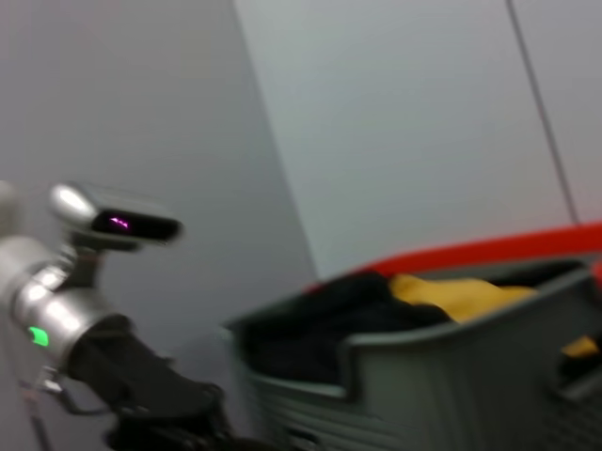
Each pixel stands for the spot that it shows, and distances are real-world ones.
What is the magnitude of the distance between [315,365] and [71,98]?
49.8 centimetres

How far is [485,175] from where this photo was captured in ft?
1.819

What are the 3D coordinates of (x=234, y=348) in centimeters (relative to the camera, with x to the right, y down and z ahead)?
(-6.6, 11.0, 52.0)

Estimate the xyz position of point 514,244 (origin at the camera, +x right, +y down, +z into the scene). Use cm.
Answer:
(19.1, 1.6, 52.7)

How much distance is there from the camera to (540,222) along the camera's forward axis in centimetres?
51.7

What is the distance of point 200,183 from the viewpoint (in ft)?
2.507

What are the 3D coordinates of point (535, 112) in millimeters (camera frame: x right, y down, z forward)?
(199, -101, 502)

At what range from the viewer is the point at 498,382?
301mm

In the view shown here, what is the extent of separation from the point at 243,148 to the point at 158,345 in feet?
0.945

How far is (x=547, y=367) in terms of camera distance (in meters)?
0.316

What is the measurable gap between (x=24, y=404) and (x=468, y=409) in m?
0.532

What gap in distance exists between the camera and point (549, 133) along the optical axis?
495 millimetres

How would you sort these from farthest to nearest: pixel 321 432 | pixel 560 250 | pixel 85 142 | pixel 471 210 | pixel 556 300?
pixel 85 142
pixel 471 210
pixel 560 250
pixel 321 432
pixel 556 300

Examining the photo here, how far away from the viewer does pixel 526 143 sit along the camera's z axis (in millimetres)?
514

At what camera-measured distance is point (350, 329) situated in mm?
410

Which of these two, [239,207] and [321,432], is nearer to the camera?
[321,432]

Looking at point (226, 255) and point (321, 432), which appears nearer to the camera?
point (321, 432)

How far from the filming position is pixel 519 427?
0.306 metres

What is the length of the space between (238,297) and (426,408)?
0.479m

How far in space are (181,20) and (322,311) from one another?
19.92 inches

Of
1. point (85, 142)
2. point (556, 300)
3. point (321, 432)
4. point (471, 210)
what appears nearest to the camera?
point (556, 300)

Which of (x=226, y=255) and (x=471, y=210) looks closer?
(x=471, y=210)

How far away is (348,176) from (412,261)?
0.471ft
